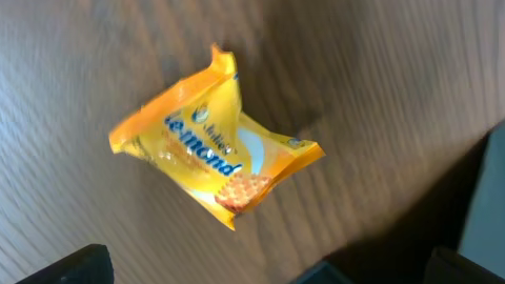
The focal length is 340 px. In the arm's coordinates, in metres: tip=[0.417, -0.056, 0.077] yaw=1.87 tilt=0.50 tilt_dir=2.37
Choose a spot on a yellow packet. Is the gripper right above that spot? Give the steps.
Yellow packet: at (192, 133)
Spot straight below the gripper: (201, 190)
Offset right in the image ≈ -0.004 m
Offset up in the image ≈ 0.026 m
Image right, in the arm's axes = (cos(yaw), sin(yaw)) = (cos(1.87), sin(1.87)) = (-0.295, 0.956)
Image up, in the arm's axes = (-sin(yaw), cos(yaw)) = (-0.956, -0.295)
Move = offset right × image right + offset up × image up = -0.004 × (-0.295, 0.956) + 0.026 × (-0.956, -0.295) = (-0.024, -0.011) m
Goal = tip + move = (0.417, -0.056) + (-0.024, -0.011) = (0.393, -0.067) m
Distance to move = √((-0.024)² + (-0.011)²) = 0.026 m
Lined up (within 0.02 m)? 0.026 ≥ 0.02, so no
